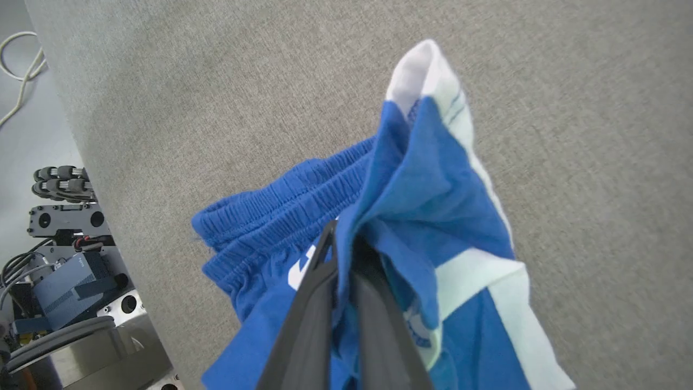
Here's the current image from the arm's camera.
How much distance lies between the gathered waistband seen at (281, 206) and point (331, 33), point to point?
11.7 cm
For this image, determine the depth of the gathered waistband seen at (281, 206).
14.1 cm
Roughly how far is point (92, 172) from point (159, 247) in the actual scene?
8.6 cm
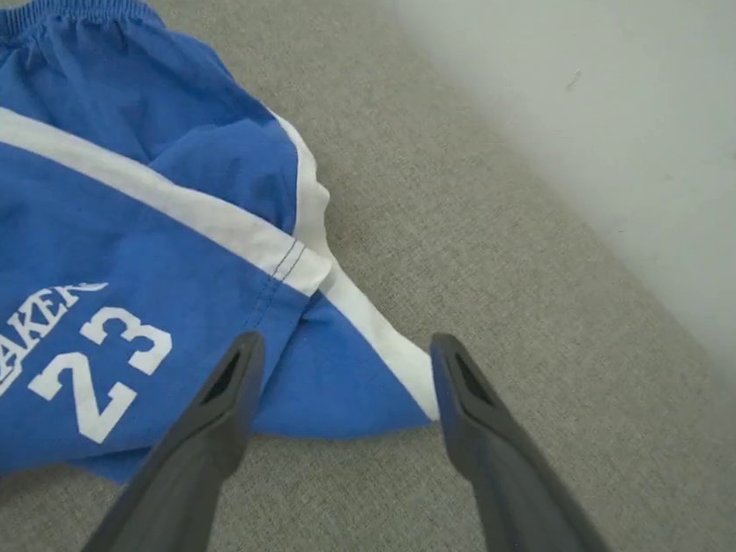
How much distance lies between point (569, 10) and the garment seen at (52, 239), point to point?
37.2 cm
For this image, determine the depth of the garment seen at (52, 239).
16.5 cm
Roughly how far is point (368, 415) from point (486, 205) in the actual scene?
16.2 cm
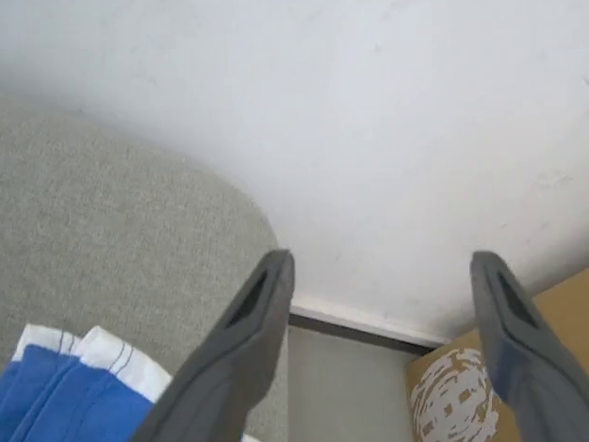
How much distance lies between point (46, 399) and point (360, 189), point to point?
39.2 cm
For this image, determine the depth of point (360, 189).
55.0 cm
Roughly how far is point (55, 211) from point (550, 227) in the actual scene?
57.4 cm
